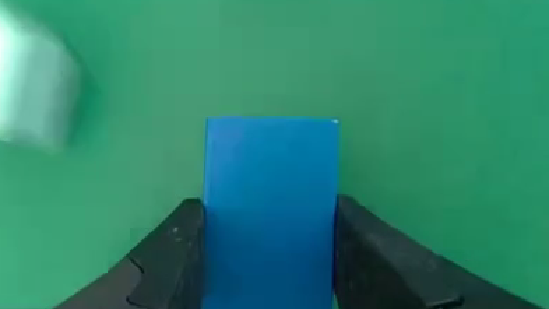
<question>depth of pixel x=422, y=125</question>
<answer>132 millimetres</answer>
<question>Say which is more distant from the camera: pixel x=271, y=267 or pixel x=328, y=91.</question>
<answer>Pixel x=328, y=91</answer>
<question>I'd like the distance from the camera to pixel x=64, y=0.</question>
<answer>139 millimetres</answer>
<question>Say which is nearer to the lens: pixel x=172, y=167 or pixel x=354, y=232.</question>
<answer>Pixel x=354, y=232</answer>
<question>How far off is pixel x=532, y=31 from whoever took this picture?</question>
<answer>134 millimetres</answer>
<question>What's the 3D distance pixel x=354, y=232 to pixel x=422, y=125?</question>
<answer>55 millimetres</answer>
